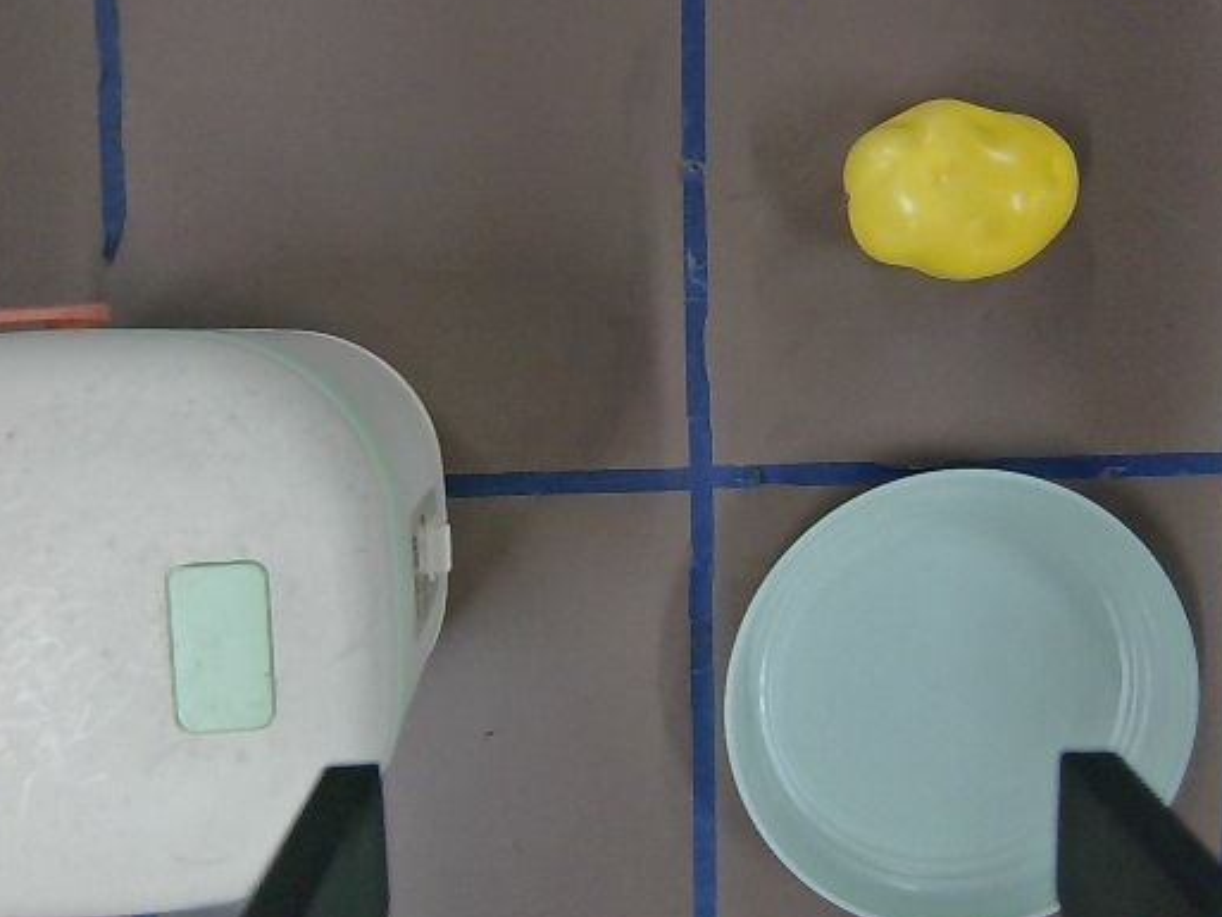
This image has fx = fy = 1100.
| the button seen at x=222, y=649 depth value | 29.0 cm |
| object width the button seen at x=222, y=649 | 2.6 cm |
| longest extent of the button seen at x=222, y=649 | 4.5 cm |
